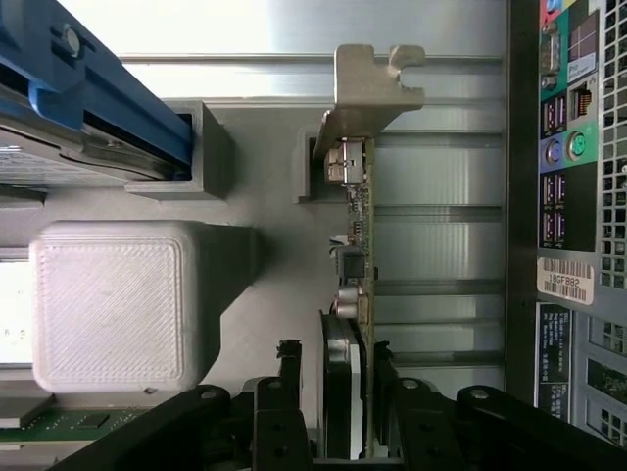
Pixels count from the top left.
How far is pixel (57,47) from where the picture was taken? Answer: Close to 2.8 inches.
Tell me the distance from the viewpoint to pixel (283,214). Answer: Depth: 7.9 inches.
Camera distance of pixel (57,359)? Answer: Its depth is about 2.4 inches.
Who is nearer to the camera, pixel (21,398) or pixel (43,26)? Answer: Pixel (43,26) is the nearer one.
